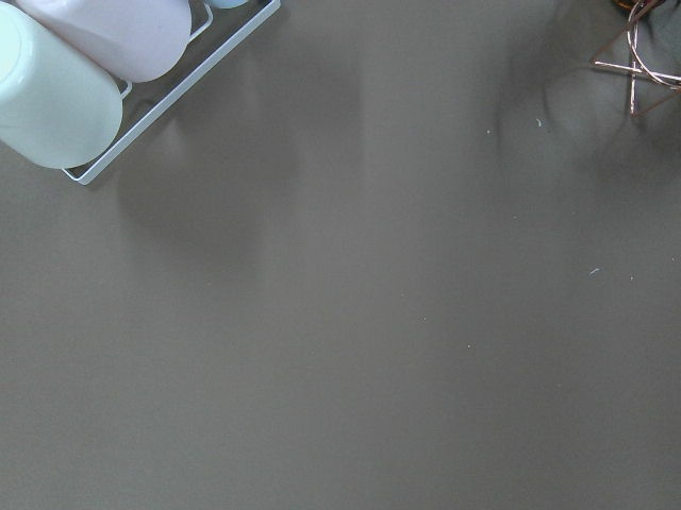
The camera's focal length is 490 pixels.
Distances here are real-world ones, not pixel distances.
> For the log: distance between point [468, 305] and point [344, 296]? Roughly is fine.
Around 10 centimetres
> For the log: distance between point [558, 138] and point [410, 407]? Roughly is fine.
Around 26 centimetres
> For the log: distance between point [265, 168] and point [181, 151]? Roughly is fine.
Around 7 centimetres
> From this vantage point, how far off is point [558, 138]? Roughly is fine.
Around 43 centimetres
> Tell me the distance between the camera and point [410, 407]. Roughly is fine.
Around 40 centimetres
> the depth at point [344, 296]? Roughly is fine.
Around 40 centimetres
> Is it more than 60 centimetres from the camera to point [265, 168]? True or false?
False
